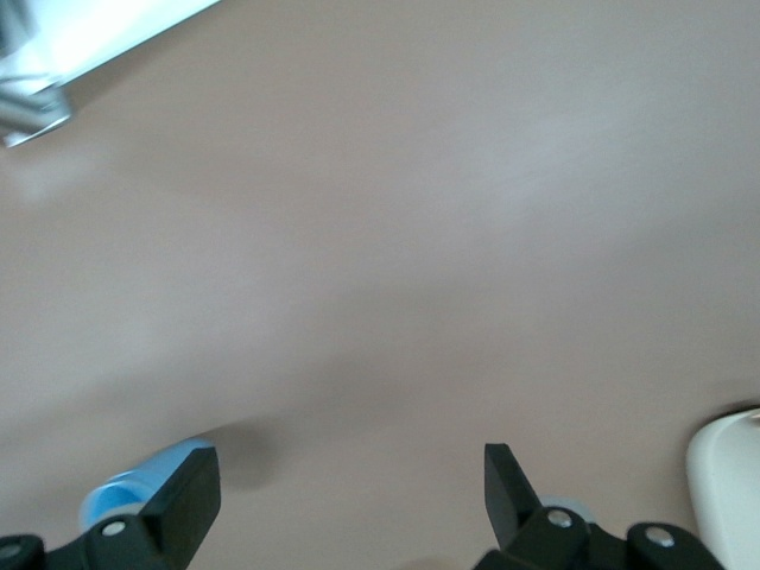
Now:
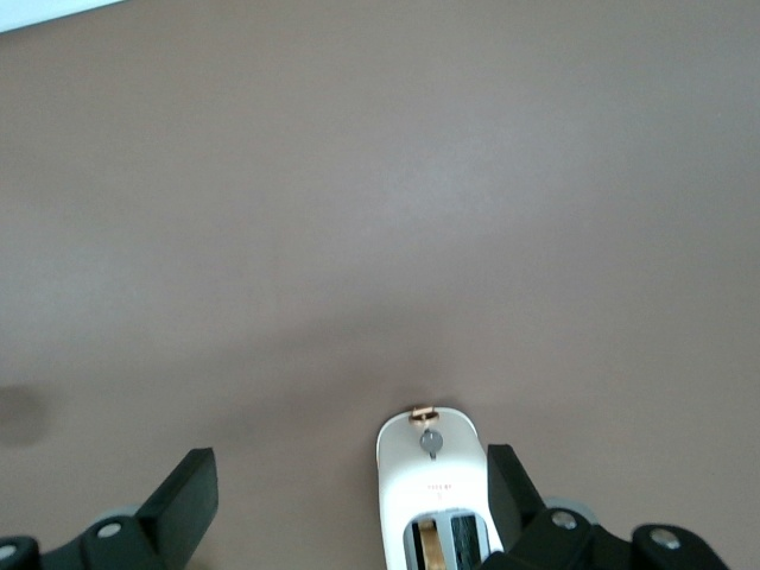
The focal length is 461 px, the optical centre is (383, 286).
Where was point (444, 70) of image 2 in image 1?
out of view
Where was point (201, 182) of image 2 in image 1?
[424, 162]
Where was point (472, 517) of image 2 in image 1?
out of view
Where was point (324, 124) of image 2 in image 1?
[577, 63]
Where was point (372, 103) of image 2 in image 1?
[640, 25]
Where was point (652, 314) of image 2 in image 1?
out of view
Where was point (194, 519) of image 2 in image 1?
on the gripper
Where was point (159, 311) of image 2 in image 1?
[387, 327]
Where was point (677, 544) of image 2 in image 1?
on the gripper
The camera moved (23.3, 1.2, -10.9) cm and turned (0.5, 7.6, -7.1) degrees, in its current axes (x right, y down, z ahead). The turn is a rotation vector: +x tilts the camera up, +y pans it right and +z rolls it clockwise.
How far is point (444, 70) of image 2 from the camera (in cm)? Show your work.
Same point in image 1: out of view, so can't triangulate
Depth by eye ≈ 58.0 cm
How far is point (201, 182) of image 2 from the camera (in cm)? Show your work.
Same point in image 1: (424, 162)
Lens distortion: small
With the camera's turn undone = (424, 162) rotated by (-0.5, -7.6, 7.1) degrees = (378, 169)
Shift in x = 378 - 201 = 177 px
Pixels from centre = 378 - 383 = -5 px
Depth = (focal length × move right - pixels from centre × move ahead) / shift = (461 × 23.3 - (-5) × (-10.9)) / 177 = (10741.3 - 54.5) / 177 = 10686.8 / 177 = 60.4 cm
